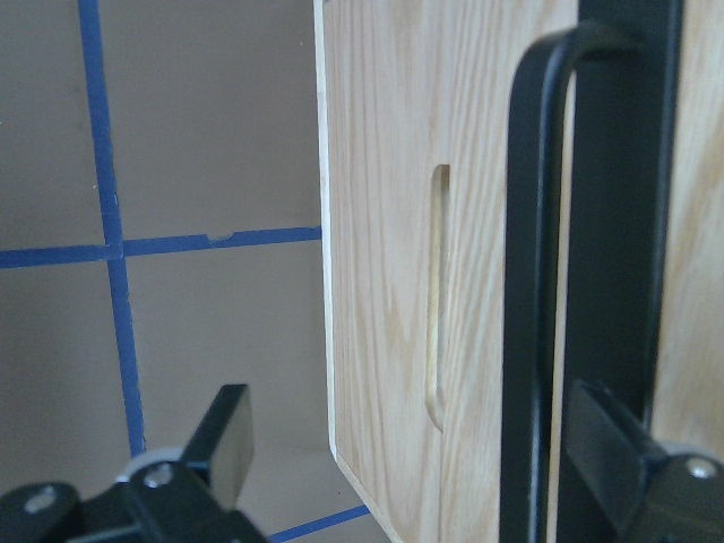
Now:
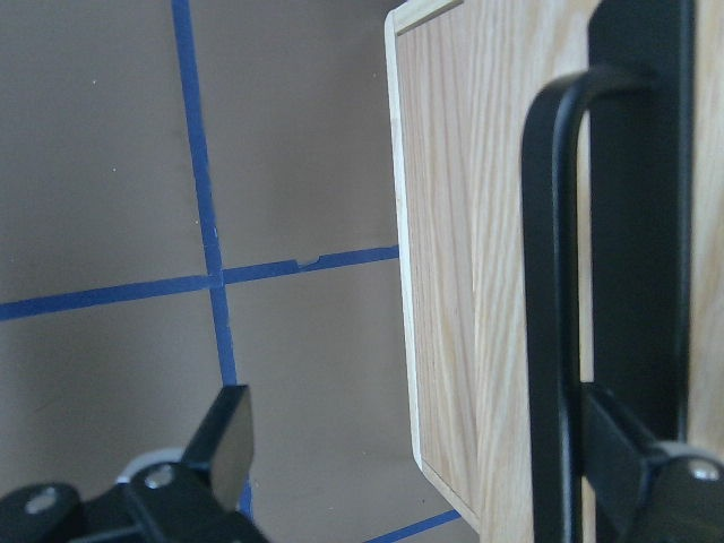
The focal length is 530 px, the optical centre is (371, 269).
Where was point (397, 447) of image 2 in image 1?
[312, 437]
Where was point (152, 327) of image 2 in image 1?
[39, 298]
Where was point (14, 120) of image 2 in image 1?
out of view
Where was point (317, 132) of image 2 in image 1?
[234, 100]
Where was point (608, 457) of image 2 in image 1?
on the gripper
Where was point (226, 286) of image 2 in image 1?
[126, 259]
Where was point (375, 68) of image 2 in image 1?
[301, 36]
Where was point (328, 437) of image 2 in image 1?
hidden
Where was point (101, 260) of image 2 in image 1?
out of view
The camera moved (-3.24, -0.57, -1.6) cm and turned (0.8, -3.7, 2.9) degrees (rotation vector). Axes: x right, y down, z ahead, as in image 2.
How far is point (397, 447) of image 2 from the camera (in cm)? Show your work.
Match in image 1: (312, 437)
Lens distortion: small
Corrected for the turn = (312, 437) rotated by (-0.8, 3.7, -2.9) degrees = (355, 446)
Shift in x = 355 - 397 = -42 px
Pixels from centre = 355 - 371 = -16 px
Depth = (focal length * move right - pixels from centre * move ahead) / shift = (530 * (-3.24) - (-16) * (-1.6)) / (-42) = (-1717.2 - 25.6) / (-42) = -1742.8 / (-42) = 41.5 cm
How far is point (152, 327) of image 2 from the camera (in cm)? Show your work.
Match in image 1: (39, 298)
Lens distortion: small
Corrected for the turn = (39, 298) rotated by (-0.8, 3.7, -2.9) degrees = (87, 320)
Shift in x = 87 - 152 = -65 px
Pixels from centre = 87 - 371 = -284 px
Depth = (focal length * move right - pixels from centre * move ahead) / shift = (530 * (-3.24) - (-284) * (-1.6)) / (-65) = (-1717.2 - 454.4) / (-65) = -2171.6 / (-65) = 33.4 cm
